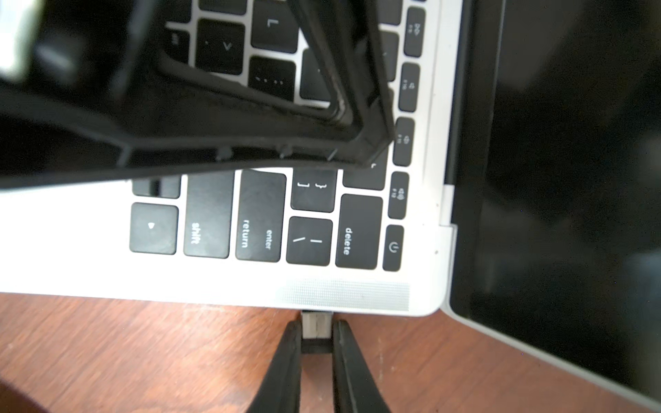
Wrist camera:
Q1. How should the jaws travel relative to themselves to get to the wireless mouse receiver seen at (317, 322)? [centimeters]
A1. 0.3cm left, 0.6cm up and 0.1cm forward

